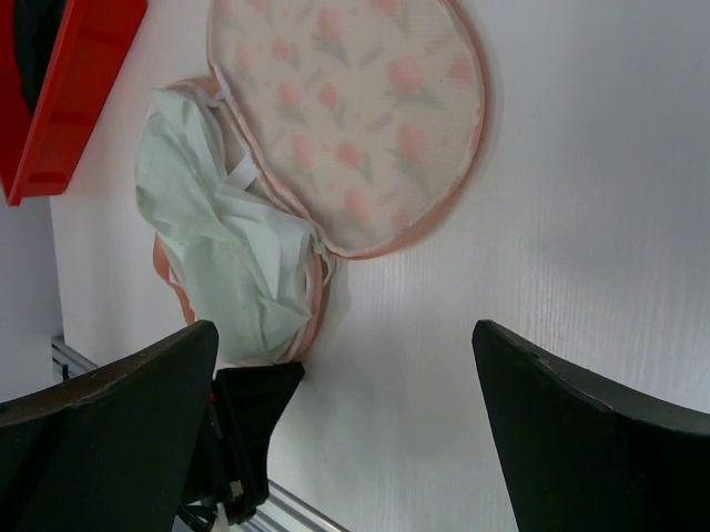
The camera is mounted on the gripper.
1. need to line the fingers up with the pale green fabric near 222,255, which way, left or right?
left
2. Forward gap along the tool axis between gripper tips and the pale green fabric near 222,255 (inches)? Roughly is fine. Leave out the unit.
7
